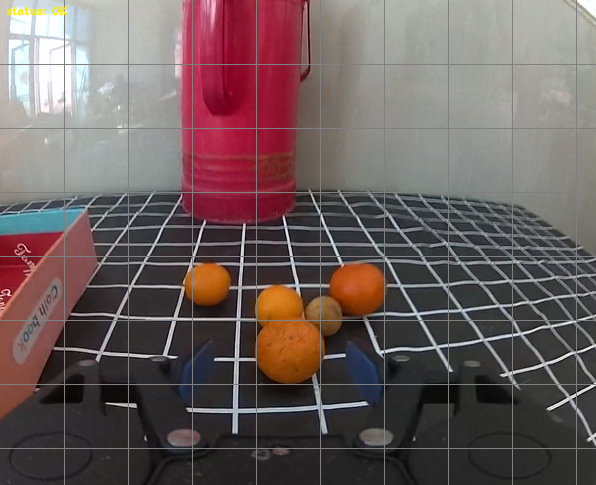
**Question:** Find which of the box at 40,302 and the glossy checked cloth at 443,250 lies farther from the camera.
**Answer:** The glossy checked cloth

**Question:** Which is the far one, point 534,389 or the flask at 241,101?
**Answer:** The flask at 241,101

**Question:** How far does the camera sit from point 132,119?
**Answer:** About 42.3 cm

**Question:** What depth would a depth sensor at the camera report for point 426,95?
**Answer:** About 46.7 cm

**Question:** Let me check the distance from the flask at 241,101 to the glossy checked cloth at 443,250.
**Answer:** About 26.9 cm

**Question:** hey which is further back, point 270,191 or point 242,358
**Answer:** Point 270,191

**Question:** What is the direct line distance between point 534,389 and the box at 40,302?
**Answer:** About 33.5 cm

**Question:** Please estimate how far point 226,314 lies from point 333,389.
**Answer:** About 9.4 cm

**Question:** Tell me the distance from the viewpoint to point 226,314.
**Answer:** About 22.5 cm

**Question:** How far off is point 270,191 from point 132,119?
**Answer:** About 25.7 cm

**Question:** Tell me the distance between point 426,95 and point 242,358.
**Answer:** About 48.6 cm

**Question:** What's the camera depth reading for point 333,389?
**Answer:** About 17.2 cm

